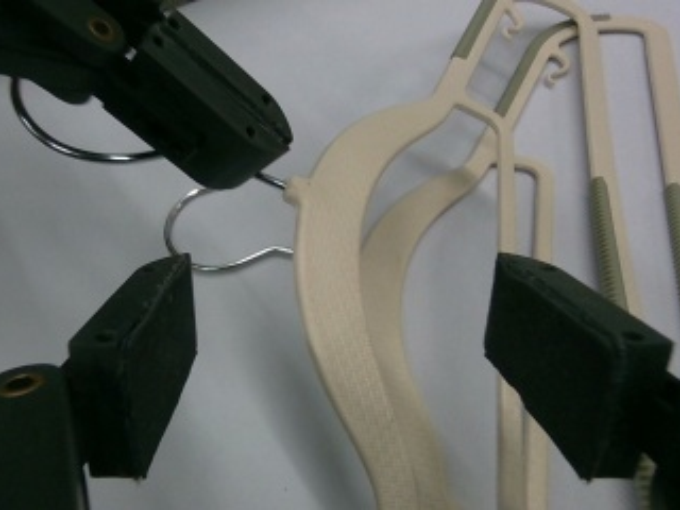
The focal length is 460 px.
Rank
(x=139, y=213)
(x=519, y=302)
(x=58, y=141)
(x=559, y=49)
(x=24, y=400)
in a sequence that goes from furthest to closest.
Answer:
(x=559, y=49)
(x=58, y=141)
(x=139, y=213)
(x=519, y=302)
(x=24, y=400)

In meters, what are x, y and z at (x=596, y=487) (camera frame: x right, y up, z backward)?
(0.072, -0.066, -0.136)

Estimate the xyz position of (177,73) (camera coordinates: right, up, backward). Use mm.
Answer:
(-34, 38, -94)

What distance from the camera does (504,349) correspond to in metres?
0.095

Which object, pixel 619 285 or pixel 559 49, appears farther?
pixel 559 49

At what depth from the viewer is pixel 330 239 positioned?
0.123 metres

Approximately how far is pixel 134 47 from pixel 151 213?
0.355 ft

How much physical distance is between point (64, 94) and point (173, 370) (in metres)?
0.066

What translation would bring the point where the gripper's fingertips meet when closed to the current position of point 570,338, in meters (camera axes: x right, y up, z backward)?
(0.037, -0.007, 0.037)

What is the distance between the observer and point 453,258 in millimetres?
183

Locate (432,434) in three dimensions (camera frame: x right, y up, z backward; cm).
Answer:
(2.8, -5.5, -14.4)

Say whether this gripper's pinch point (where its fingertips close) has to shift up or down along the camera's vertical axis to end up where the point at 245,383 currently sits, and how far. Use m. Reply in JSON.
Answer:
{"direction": "down", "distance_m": 0.037}

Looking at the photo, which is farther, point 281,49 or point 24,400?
point 281,49

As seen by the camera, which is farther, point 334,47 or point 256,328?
point 334,47

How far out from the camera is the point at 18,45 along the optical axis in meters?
0.081

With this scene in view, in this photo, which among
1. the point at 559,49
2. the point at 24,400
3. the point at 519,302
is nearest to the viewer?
the point at 24,400

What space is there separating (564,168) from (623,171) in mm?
25

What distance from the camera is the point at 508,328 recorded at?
0.092 m

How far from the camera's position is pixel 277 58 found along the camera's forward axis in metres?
0.262

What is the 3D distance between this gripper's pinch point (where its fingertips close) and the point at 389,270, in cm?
6.7

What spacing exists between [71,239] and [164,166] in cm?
5.3

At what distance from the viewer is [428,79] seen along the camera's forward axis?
0.820 ft

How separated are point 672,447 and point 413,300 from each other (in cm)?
10.8

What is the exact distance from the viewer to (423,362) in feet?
0.520

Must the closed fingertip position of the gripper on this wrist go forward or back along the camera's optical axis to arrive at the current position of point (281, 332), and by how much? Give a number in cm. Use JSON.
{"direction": "forward", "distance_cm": 5.1}

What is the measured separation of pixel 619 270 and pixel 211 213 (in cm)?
16.1

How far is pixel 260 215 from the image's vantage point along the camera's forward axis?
0.637ft
